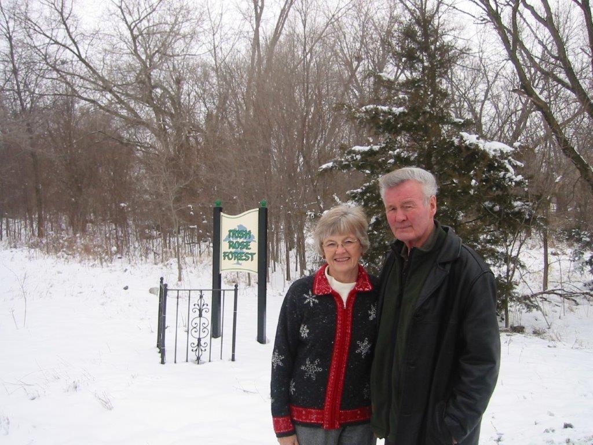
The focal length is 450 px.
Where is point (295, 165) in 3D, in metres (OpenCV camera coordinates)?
(-0.03, -1.65, 12.87)

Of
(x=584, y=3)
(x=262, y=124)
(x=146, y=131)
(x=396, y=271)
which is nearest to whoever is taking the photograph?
(x=396, y=271)

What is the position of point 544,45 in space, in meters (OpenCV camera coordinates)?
(5.57, -3.97, 10.00)

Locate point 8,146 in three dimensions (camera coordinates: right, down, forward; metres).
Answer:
(-15.22, -4.02, 23.55)

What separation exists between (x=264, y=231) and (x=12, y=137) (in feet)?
54.8

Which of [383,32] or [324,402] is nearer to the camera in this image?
[324,402]

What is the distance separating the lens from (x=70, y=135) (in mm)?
21828

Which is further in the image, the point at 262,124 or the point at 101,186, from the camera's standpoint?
the point at 101,186

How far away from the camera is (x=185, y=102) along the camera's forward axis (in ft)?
65.1

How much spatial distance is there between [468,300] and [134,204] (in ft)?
67.5

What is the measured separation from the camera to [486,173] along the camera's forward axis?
303 inches

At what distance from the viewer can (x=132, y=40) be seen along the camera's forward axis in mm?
20531

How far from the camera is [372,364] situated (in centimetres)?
216

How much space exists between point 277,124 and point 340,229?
432 inches

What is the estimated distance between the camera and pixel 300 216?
12.3 m

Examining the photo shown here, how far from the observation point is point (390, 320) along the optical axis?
202 centimetres

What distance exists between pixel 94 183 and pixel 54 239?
340cm

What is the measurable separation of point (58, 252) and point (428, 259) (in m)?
17.8

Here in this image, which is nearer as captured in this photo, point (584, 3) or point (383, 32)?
point (584, 3)

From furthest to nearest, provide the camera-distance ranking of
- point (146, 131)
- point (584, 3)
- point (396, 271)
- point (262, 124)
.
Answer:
point (146, 131)
point (262, 124)
point (584, 3)
point (396, 271)

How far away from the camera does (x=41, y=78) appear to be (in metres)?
21.2

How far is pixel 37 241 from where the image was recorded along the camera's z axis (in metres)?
20.0

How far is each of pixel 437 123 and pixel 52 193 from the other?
21.3 meters
